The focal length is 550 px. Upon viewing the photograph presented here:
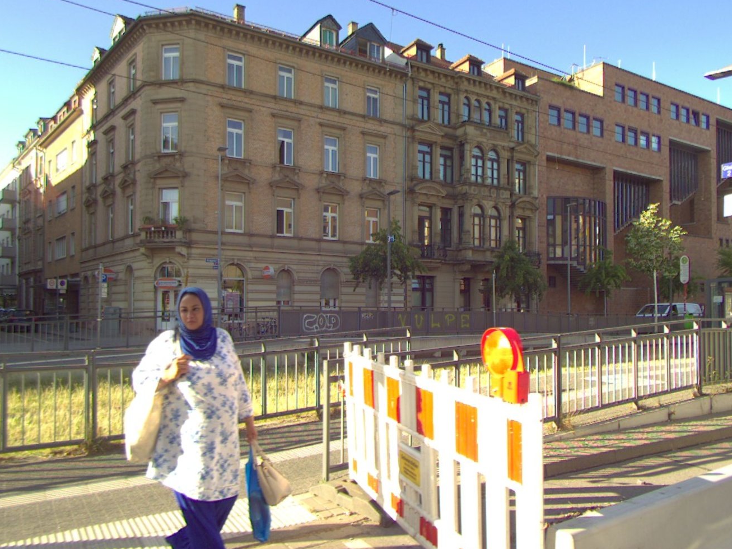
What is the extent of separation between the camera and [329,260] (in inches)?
1270

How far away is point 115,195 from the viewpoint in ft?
103

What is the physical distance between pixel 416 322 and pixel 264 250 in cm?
1337

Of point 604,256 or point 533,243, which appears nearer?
point 533,243

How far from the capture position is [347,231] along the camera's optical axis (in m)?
33.2

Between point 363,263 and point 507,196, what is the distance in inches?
613

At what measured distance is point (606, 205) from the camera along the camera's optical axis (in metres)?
47.7

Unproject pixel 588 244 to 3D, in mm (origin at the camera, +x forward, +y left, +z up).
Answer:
(43883, -17169, 2214)

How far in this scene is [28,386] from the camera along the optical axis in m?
8.94

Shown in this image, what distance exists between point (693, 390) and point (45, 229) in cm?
4774

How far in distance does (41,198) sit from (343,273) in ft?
94.8

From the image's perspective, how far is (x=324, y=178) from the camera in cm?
3252

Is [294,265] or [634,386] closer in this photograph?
[634,386]

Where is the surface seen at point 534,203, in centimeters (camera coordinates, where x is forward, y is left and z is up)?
(4165, -1230, 503)

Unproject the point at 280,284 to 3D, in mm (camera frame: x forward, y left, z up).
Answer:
(30999, 4881, -569)

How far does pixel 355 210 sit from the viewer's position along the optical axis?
33.6 metres

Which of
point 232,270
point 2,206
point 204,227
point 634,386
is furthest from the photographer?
point 2,206

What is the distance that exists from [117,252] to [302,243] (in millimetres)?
10568

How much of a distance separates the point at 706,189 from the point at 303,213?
4539cm

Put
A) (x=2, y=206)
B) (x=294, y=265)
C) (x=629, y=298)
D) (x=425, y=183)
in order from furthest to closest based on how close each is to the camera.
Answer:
(x=2, y=206), (x=629, y=298), (x=425, y=183), (x=294, y=265)

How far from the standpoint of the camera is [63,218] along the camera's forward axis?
131 ft

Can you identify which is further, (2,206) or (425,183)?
(2,206)

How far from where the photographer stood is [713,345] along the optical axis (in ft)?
25.8
